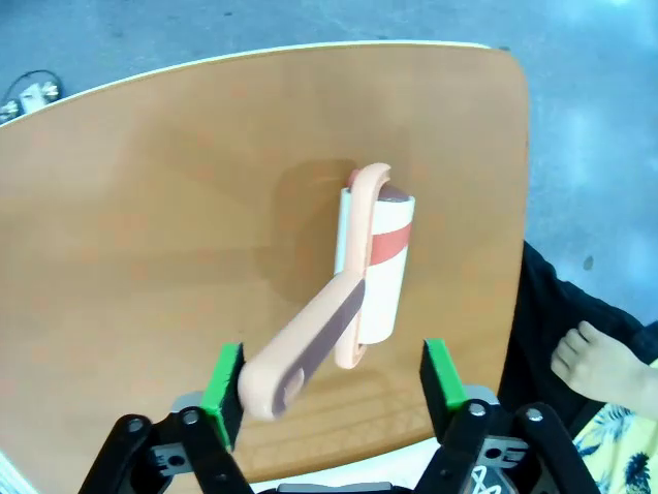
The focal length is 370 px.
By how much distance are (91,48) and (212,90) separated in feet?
3.093

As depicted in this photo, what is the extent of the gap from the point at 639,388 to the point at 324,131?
0.500 m

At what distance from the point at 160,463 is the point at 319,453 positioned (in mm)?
303

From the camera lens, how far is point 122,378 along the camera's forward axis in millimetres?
265

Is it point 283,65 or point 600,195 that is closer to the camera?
point 283,65

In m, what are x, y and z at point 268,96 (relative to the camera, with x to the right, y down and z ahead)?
(-0.038, -0.094, 0.220)

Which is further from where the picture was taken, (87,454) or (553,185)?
(553,185)

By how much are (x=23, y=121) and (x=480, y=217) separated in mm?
353

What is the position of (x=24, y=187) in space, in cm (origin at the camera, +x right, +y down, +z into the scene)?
(-21.0, -4.2, 19.5)

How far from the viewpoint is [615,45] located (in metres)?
1.159

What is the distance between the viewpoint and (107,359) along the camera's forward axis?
25.6 centimetres

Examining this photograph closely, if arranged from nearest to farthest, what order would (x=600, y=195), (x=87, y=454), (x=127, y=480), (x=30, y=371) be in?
(x=127, y=480)
(x=30, y=371)
(x=87, y=454)
(x=600, y=195)

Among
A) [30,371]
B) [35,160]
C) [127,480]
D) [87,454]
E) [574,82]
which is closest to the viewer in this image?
[127,480]

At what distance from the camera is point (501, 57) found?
9.66 inches

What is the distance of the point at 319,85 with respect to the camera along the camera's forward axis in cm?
22.5

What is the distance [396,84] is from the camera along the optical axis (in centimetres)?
23.6

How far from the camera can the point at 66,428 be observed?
10.56 inches

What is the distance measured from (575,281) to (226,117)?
1.855m

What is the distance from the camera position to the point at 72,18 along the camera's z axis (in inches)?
28.89

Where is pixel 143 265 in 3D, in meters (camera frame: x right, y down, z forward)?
(-0.129, 0.012, 0.238)

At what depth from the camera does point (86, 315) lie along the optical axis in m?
0.239

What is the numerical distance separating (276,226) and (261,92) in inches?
3.54

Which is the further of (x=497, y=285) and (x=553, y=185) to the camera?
(x=553, y=185)
